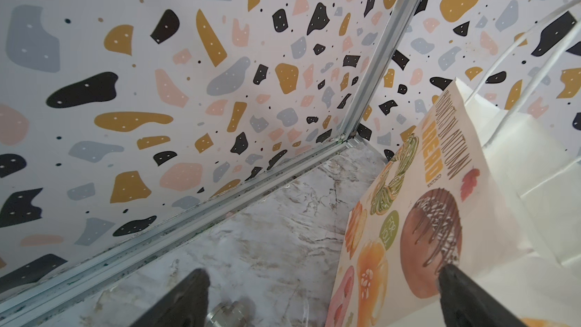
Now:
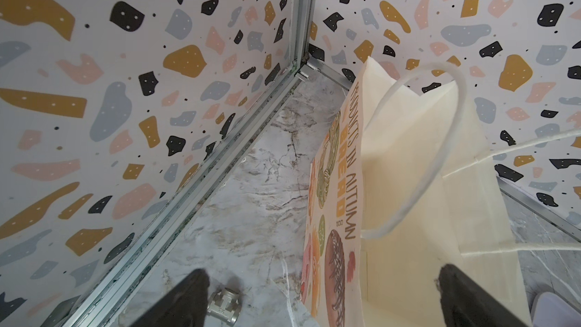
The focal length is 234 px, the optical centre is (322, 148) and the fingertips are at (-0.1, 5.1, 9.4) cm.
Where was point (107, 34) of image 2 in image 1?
[265, 23]
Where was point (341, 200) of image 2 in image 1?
[435, 164]
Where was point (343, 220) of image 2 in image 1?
[445, 173]
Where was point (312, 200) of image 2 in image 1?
[357, 231]
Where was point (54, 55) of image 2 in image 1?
[235, 13]
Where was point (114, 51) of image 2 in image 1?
[261, 36]
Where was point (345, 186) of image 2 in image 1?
[442, 149]
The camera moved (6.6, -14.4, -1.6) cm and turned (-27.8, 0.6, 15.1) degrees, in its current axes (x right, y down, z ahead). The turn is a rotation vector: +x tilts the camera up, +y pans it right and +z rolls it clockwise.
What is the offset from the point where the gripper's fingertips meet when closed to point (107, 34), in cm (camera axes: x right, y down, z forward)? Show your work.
Same point in image 1: (265, 23)
Lens distortion: small
With the camera's turn undone = (265, 23) rotated by (27.8, -0.6, -15.1) degrees = (164, -159)
Disparity in y = -159 - 34 = -193 px
Pixels from centre = -159 - 148 = -307 px
Depth = (focal length · move down - pixels from centre · move ahead) / disparity = (234 · (-14.4) - (-307) · (-1.6)) / (-193) = (-3369.6 - 491.2) / (-193) = -3860.8 / (-193) = 20.0 cm
Right of the camera ≈ -18.4 cm
Down from the camera ≈ -9.2 cm
From the fingertips = (right, down, depth) - fingertips = (-18.4, -9.2, 20.0) - (-0.1, 5.1, 9.4) = (-18.3, -14.3, 10.6) cm
Between the fingers? no
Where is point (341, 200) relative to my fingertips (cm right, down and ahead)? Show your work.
Same point in image 1: (435, 164)
Lens distortion: small
With the camera's turn undone = (435, 164) rotated by (27.8, -0.6, -15.1) degrees = (430, 11)
Disparity in y = 11 - 200 = -189 px
Pixels from centre = 11 - 148 = -137 px
Depth = (focal length · move down - pixels from centre · move ahead) / disparity = (234 · (-14.4) - (-137) · (-1.6)) / (-189) = (-3369.6 - 219.2) / (-189) = -3588.8 / (-189) = 19.0 cm
Right of the camera ≈ 1.5 cm
Down from the camera ≈ 3.9 cm
From the fingertips = (right, down, depth) - fingertips = (1.5, 3.9, 19.0) - (-0.1, 5.1, 9.4) = (1.6, -1.2, 9.6) cm
Between the fingers? no
